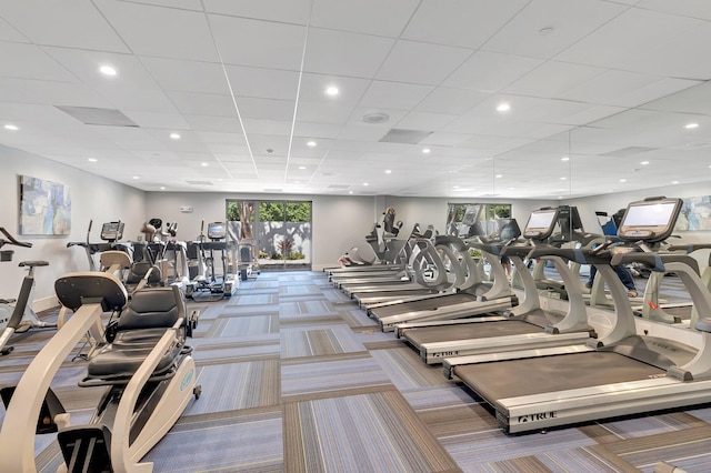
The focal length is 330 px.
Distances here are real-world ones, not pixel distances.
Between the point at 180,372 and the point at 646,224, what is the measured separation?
12.3 ft

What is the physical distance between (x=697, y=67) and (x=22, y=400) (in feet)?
16.1

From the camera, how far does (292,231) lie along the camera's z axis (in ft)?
37.4

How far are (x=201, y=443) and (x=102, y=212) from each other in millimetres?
7584

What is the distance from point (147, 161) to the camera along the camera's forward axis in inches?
239

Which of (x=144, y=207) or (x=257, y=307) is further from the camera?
(x=144, y=207)

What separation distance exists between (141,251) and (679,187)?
780cm

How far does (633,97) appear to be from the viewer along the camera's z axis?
11.0 feet

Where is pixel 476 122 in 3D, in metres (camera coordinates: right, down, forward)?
(1.50, -1.42, 4.12)

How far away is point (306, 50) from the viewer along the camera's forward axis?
247 centimetres

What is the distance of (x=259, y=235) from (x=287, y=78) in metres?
8.80

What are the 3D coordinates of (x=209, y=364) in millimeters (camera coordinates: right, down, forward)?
(-1449, 1273, 3275)

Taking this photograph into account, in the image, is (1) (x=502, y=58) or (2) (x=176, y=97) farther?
(2) (x=176, y=97)

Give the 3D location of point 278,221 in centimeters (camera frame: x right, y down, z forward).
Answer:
(-263, -51, 1126)

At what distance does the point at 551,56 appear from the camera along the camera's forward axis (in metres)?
2.58

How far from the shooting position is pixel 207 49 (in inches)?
96.2

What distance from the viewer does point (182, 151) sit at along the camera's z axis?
5398mm

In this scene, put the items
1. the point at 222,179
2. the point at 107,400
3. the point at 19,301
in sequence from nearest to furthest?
the point at 107,400
the point at 19,301
the point at 222,179

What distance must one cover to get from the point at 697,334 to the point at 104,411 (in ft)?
14.9

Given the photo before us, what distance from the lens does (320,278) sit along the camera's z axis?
9.56 m

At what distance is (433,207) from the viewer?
9883 millimetres

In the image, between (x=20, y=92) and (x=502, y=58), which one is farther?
(x=20, y=92)

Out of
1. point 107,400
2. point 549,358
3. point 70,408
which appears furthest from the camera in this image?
point 549,358
